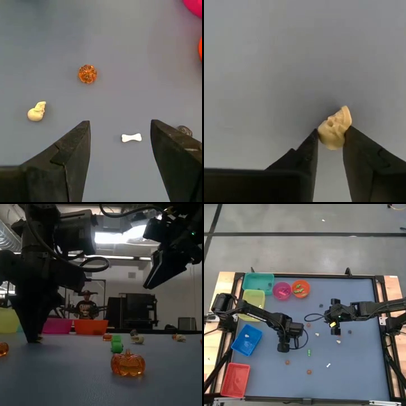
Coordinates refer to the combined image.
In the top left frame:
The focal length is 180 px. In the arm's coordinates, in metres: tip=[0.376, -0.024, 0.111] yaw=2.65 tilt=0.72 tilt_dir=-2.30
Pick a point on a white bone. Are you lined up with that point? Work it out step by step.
White bone: at (131, 137)
Spot straight below the gripper: (91, 146)
Error right in the picture ~ 0.048 m
Error up in the picture ~ 0.012 m
Picture right, in the arm's axes = (cos(yaw), sin(yaw)) = (cos(2.65), sin(2.65)) = (-0.882, 0.472)
Picture up, in the arm's axes = (-sin(yaw), cos(yaw)) = (-0.472, -0.882)
Move = error right * picture right + error up * picture up = 0.048 * (-0.882, 0.472) + 0.012 * (-0.472, -0.882) = (-0.048, 0.012) m
Target = tip + move = (0.376, -0.024) + (-0.048, 0.012) = (0.328, -0.012) m
Length of the move = sqrt((-0.048)**2 + 0.012**2) = 0.049 m
Lined up (within 0.02 m)? 0.049 >= 0.02, so no
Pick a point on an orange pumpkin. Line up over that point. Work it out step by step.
Orange pumpkin: at (87, 73)
Spot straight below the gripper: (91, 146)
Error right in the picture ~ -0.010 m
Error up in the picture ~ 0.089 m
Picture right, in the arm's axes = (cos(yaw), sin(yaw)) = (cos(2.65), sin(2.65)) = (-0.882, 0.472)
Picture up, in the arm's axes = (-sin(yaw), cos(yaw)) = (-0.472, -0.882)
Move = error right * picture right + error up * picture up = -0.010 * (-0.882, 0.472) + 0.089 * (-0.472, -0.882) = (-0.033, -0.083) m
Target = tip + move = (0.376, -0.024) + (-0.033, -0.083) = (0.343, -0.107) m
Length of the move = sqrt((-0.033)**2 + (-0.083)**2) = 0.089 m
Lined up before the move (within 0.02 m)? 0.089 >= 0.02, so no
